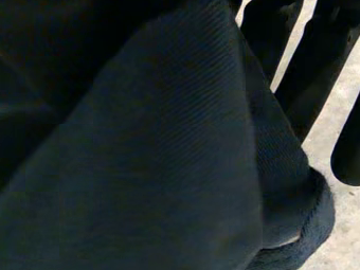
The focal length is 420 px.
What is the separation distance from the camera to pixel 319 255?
1.833ft

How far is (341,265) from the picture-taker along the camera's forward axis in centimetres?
54.7

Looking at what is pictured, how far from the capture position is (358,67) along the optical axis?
2.066ft

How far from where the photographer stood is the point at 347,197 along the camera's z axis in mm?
566

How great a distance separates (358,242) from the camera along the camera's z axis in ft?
1.794
